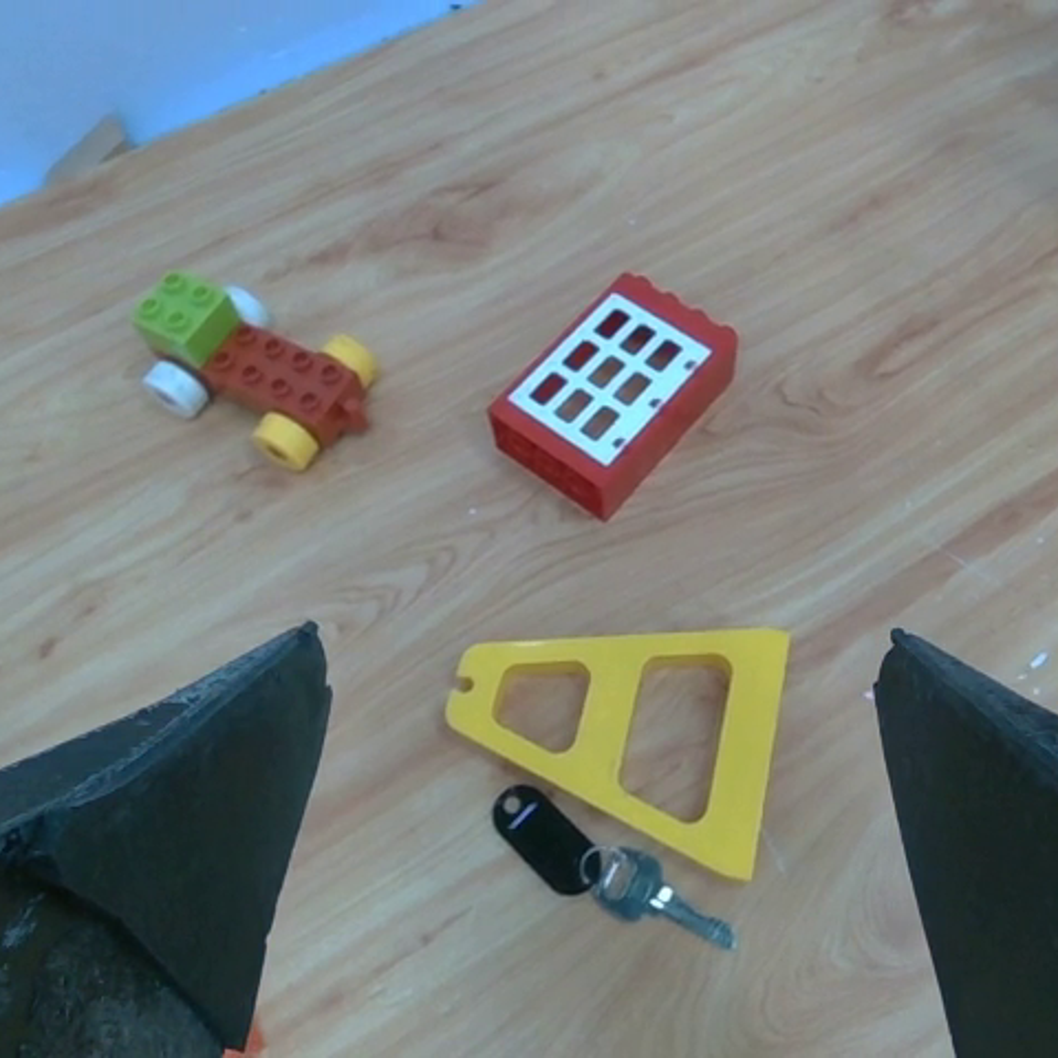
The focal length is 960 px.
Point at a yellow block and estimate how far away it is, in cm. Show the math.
Pixel: (719, 838)
Endpoints: (449, 705), (769, 757)
Apparent size = √((769 − 449)² + (757 − 705)²) = 324 px
Actual size ≈ 12.2 cm
Depth = focal length × actual size / apparent size = 960 × 12.2 / 324 = 36.1 cm
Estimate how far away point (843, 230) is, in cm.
48.5
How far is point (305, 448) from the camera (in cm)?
42.0
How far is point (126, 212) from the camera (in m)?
0.510
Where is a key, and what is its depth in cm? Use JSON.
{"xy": [635, 893], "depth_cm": 34.5}
